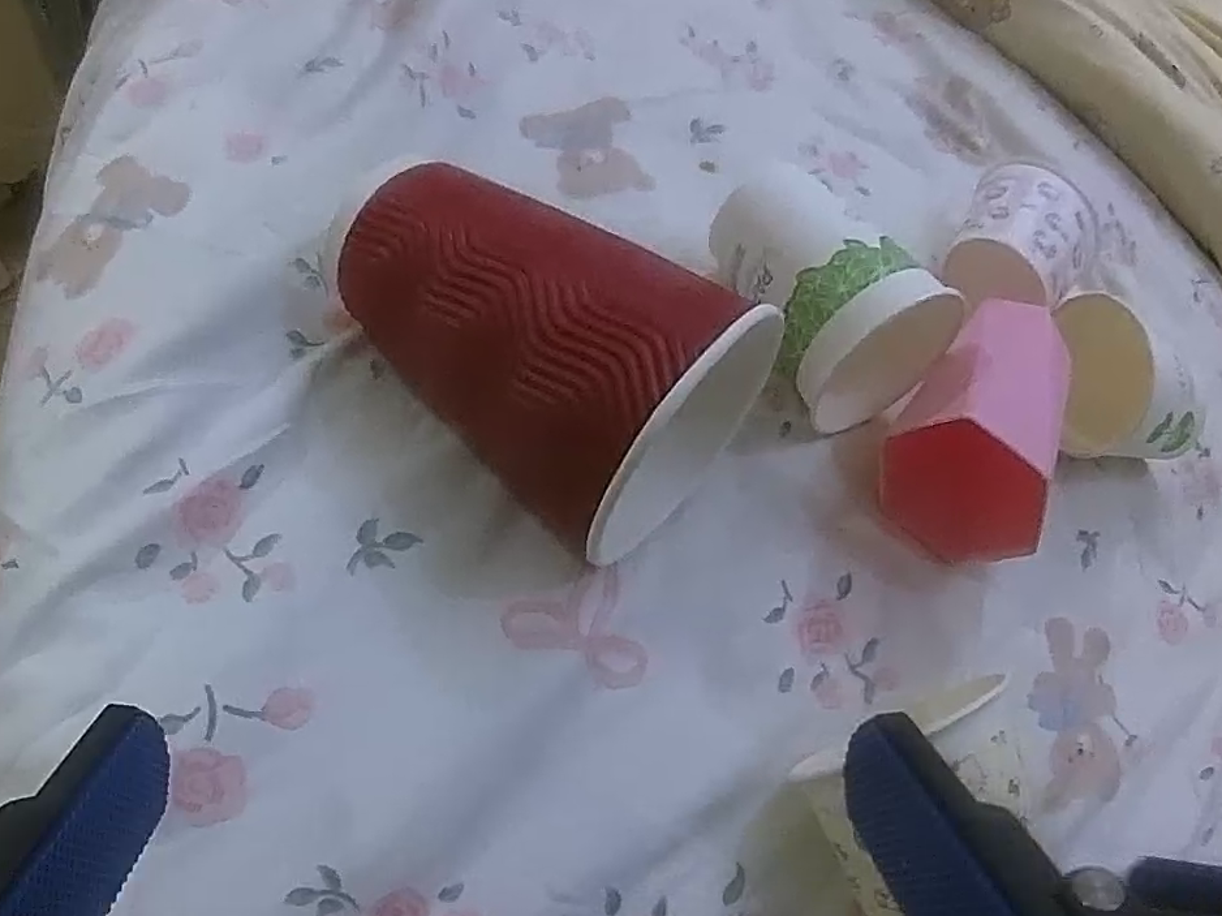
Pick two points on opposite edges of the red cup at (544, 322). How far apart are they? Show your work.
Physical span ~ 14.2 cm
Edge pixels: (374, 182), (713, 460)
Apparent span = sqrt((713 - 374)**2 + (460 - 182)**2) = 438 px
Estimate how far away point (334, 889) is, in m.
0.18
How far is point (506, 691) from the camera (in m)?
0.22
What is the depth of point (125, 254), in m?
0.25
